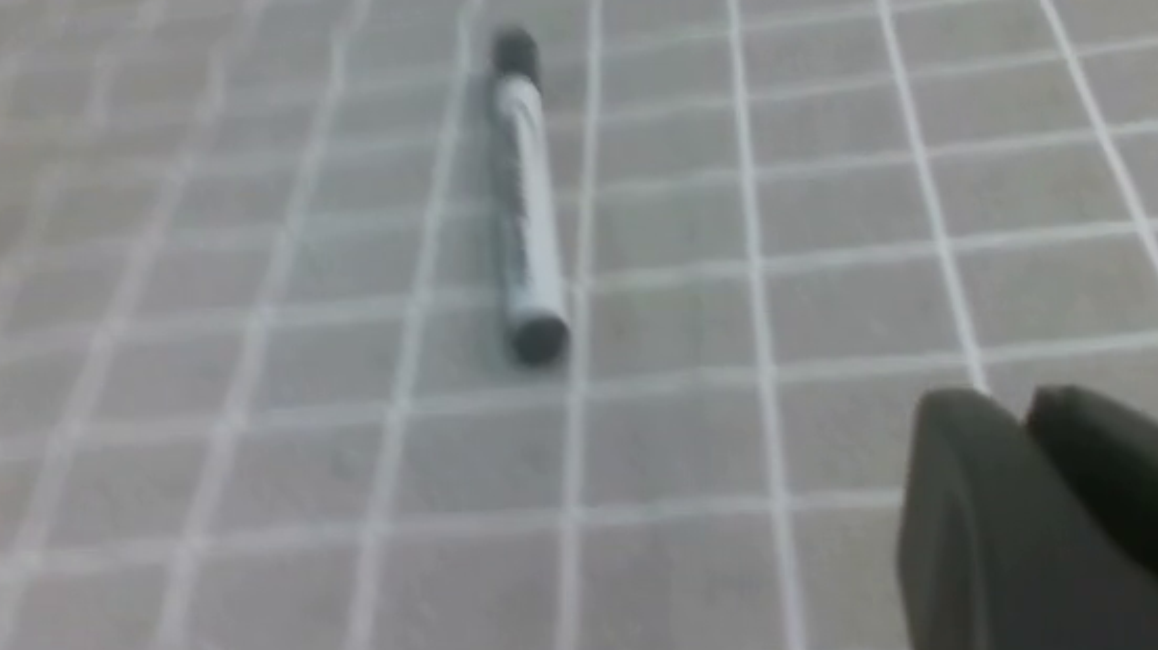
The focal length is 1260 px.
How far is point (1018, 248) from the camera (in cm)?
32.6
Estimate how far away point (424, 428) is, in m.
0.327
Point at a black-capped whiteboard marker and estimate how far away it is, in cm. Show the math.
Position in the image: (529, 244)
Endpoints: (498, 199), (553, 193)
Apparent size = √((553 − 498)² + (199 − 193)²) = 55 px
Physical size ≈ 1.6 cm
Depth = focal length × physical size / apparent size = 1260 × 1.6 / 55 = 36.7 cm
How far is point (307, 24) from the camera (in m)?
0.503
